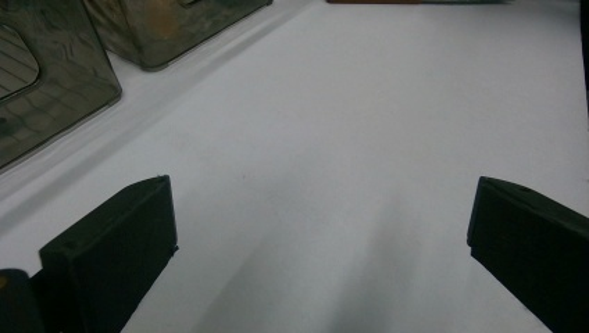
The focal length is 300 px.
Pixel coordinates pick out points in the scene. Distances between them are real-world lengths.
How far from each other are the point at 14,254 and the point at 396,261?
0.529 ft

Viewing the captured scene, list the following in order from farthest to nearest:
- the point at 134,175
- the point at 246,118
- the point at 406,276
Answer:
the point at 246,118 → the point at 134,175 → the point at 406,276

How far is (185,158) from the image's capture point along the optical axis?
0.161m

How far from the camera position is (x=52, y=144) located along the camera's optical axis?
0.522 ft

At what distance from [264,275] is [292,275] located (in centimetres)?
1.2

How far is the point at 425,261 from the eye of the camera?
135 mm

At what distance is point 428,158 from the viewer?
6.88 inches

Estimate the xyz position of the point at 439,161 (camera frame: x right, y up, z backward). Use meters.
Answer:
(0.084, 0.003, -0.174)

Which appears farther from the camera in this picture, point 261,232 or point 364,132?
point 364,132

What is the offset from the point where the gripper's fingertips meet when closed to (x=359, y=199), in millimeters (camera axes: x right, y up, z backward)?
(23, -9, -40)

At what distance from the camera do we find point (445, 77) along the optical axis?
9.00 inches

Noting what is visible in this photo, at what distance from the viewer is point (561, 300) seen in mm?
62

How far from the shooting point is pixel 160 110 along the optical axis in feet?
0.597

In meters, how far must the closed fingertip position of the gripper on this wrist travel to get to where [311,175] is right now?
0.047

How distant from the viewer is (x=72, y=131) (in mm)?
166

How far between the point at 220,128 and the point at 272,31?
119 mm

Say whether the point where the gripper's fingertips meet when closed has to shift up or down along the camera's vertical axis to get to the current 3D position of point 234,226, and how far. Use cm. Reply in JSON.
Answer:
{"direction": "down", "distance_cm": 2.0}

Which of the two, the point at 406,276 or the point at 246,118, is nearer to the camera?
the point at 406,276

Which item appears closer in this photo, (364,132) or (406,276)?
(406,276)

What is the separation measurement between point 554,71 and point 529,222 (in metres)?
0.255

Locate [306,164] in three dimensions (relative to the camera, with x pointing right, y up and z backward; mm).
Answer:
(6, 1, -165)

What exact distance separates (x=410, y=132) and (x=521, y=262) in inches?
4.97

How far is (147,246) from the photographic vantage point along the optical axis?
0.236 feet

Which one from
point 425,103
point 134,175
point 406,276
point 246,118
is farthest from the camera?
point 425,103

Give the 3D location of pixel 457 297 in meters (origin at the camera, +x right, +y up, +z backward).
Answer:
(0.069, -0.055, -0.126)

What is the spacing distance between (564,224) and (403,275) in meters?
0.079

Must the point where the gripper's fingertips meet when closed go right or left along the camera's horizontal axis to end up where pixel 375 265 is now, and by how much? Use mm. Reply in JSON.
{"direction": "right", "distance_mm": 26}
